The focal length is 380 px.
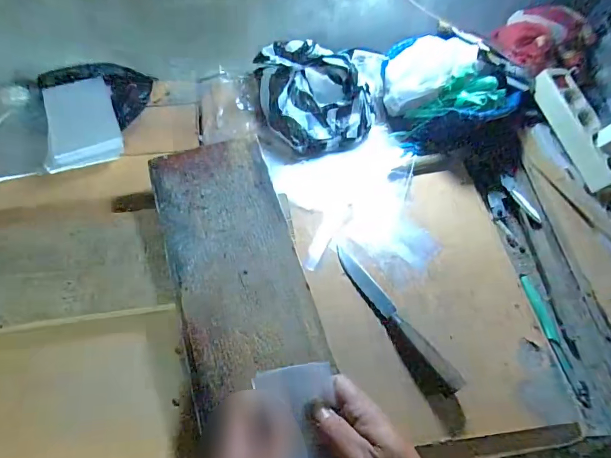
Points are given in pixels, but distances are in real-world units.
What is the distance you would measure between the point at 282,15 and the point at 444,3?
28.3 cm

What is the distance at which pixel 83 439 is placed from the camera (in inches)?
20.03

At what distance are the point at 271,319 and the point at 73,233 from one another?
1.106 ft

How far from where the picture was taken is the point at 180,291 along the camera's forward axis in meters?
0.50

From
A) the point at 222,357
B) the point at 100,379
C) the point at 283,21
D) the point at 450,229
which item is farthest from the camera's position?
the point at 283,21

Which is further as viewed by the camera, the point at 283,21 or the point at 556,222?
the point at 283,21

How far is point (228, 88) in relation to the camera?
0.75 m

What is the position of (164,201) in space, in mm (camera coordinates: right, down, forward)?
(-211, -41, 557)

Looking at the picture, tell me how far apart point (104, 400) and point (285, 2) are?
2.349ft

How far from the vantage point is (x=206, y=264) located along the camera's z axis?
527 millimetres

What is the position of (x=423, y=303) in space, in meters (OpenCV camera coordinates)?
(0.170, 0.109, 0.574)

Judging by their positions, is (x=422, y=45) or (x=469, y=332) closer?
(x=469, y=332)

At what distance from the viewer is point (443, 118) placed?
26.16 inches

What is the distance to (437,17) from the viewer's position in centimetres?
69.9

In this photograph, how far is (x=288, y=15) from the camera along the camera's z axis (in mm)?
696

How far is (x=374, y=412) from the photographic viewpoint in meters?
0.31

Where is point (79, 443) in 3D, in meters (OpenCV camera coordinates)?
(-0.311, 0.295, 0.504)

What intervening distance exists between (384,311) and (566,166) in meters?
0.41

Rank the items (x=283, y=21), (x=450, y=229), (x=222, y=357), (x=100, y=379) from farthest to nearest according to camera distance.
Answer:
(x=283, y=21)
(x=450, y=229)
(x=100, y=379)
(x=222, y=357)

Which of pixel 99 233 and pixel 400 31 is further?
pixel 400 31

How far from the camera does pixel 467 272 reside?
0.59 meters

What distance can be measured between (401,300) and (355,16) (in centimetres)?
51.4
